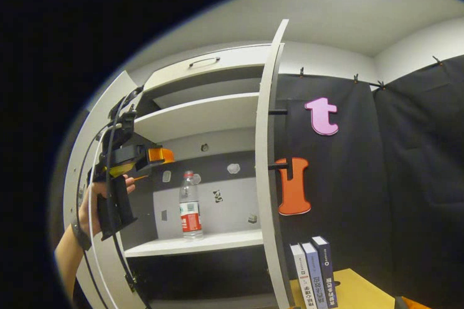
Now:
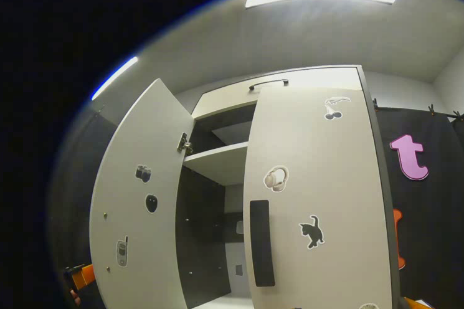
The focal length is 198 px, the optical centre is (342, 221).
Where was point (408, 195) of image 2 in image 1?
[315, 148]
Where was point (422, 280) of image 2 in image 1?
[327, 224]
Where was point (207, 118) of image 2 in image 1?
[152, 90]
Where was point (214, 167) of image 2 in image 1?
[148, 128]
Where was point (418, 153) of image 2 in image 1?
[331, 113]
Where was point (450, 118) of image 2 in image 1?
[373, 87]
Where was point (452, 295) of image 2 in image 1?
[357, 240]
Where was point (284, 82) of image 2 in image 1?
[217, 59]
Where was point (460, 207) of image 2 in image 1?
[365, 161]
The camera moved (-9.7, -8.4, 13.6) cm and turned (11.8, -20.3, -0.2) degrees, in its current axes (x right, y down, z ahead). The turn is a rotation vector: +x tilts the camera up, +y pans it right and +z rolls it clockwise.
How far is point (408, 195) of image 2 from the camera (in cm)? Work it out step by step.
Same point in image 1: (315, 148)
Lens distortion: too large to triangulate
Estimated depth ≈ 89.7 cm
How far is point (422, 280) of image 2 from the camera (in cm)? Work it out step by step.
Same point in image 1: (327, 224)
Lens distortion: too large to triangulate
Estimated depth ≈ 84.5 cm
